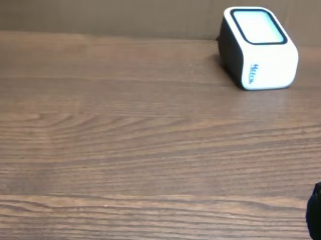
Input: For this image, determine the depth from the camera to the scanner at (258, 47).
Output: The scanner at (258, 47) appears at a camera distance of 46.1 cm.
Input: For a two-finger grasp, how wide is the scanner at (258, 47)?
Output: Width-wise, the scanner at (258, 47) comes in at 11.5 cm.
